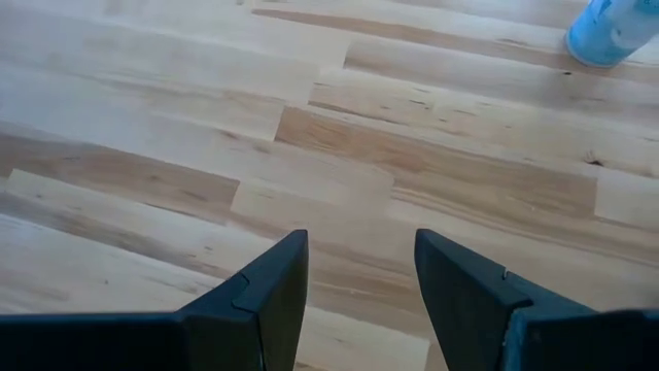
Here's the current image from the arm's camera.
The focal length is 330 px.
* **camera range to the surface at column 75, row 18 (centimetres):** 37.2
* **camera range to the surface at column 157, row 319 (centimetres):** 3.5
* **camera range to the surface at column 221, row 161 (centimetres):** 31.7
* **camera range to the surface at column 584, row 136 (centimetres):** 29.8
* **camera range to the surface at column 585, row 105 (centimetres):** 30.5
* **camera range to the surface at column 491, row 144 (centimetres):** 30.2
